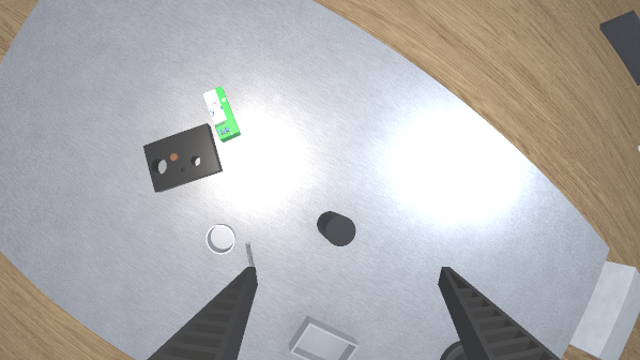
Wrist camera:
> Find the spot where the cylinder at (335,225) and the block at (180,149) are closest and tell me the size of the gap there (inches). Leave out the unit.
6.7
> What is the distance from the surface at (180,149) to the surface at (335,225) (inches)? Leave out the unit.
10.1
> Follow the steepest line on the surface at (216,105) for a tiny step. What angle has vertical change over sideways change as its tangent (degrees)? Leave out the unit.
0
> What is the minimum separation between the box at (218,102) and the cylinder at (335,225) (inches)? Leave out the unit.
7.1
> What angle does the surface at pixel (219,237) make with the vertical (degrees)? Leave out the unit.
90
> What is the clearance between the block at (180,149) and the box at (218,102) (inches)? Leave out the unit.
0.4
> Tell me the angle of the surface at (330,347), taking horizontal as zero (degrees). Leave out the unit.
0
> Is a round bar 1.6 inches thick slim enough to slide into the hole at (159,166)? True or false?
False
